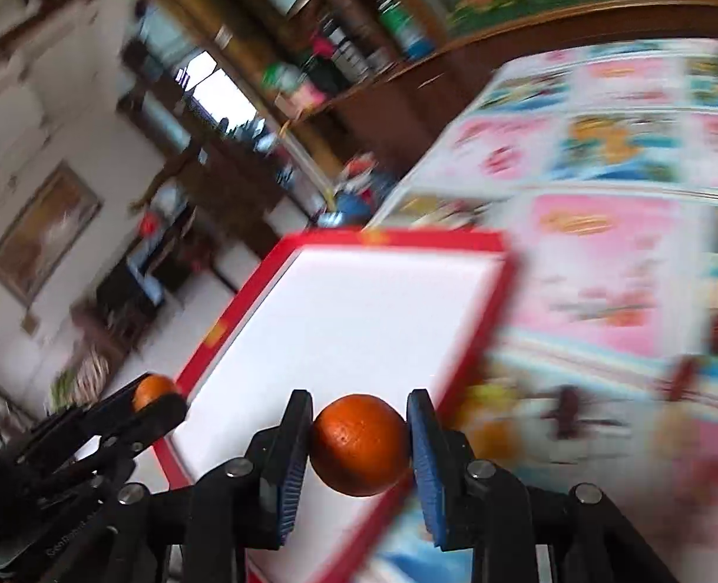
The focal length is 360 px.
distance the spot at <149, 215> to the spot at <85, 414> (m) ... 3.93
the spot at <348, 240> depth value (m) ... 0.33
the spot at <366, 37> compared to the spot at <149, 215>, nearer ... spot at <366, 37>
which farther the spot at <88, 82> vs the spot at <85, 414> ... spot at <88, 82>
